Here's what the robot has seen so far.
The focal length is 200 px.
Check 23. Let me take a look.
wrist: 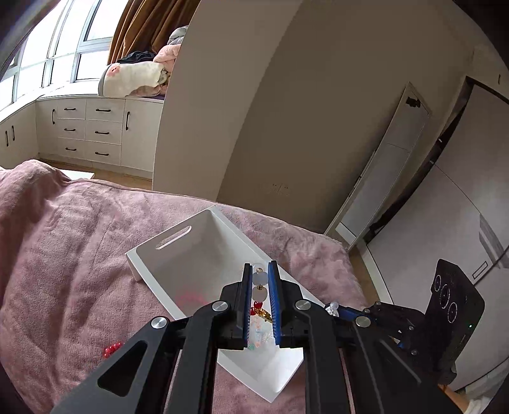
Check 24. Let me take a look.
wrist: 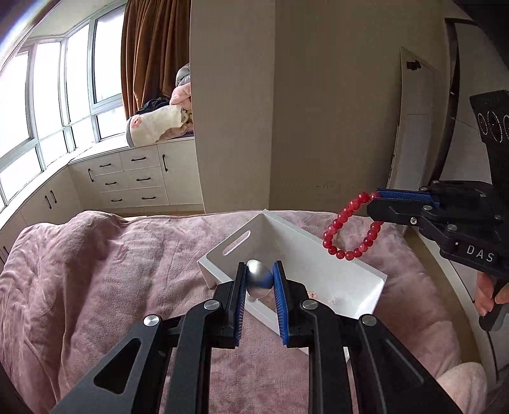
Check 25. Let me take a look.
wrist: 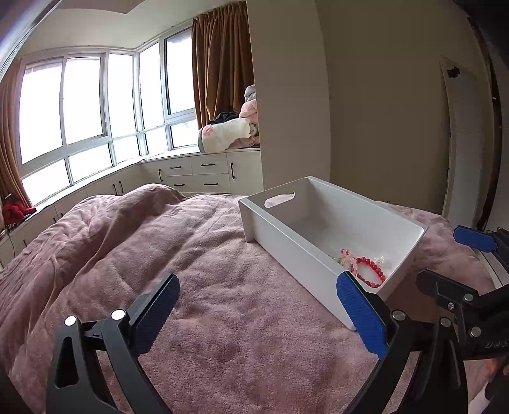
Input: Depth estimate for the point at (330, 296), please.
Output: 225 millimeters
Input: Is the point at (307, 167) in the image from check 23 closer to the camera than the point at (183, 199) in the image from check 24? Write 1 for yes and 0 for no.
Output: 1
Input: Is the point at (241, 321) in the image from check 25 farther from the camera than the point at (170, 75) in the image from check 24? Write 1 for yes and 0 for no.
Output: 0
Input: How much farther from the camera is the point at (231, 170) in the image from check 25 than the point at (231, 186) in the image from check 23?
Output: 381 millimeters
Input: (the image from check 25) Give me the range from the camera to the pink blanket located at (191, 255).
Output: 385 millimeters
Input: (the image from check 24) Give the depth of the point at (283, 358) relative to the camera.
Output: 274 millimeters
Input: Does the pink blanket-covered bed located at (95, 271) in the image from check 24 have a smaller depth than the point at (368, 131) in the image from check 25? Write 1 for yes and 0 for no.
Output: 1
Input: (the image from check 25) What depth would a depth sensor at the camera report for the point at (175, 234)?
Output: 440 millimeters
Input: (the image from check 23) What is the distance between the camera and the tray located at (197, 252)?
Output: 393 millimeters
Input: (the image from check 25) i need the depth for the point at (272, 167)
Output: 1052 millimeters
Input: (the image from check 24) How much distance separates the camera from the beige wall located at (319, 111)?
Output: 869 millimeters
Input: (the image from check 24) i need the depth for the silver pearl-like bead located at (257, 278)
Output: 112 millimeters
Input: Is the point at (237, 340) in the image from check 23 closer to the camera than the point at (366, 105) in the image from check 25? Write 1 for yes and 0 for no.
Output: 1
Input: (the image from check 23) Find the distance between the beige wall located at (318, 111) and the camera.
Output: 852 millimeters
